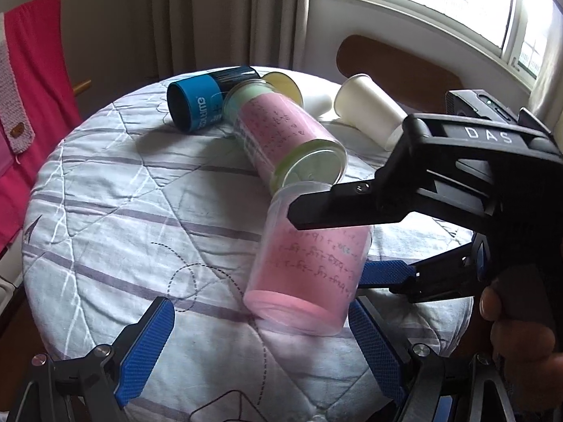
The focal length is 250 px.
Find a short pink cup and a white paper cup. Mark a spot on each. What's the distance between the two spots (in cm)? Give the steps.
Short pink cup: pixel (304, 278), depth ~ 11.6 cm
White paper cup: pixel (362, 103), depth ~ 24.9 cm
Gap across the image ~ 20.1 cm
Depth gap = 24.9 - 11.6 = 13.3 cm
Distance = sqrt(gap across the image**2 + depth gap**2) = sqrt(20.1**2 + 13.3**2) = 24.1 cm
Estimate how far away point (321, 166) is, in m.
0.17
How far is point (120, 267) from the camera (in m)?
0.16
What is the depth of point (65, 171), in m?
0.23
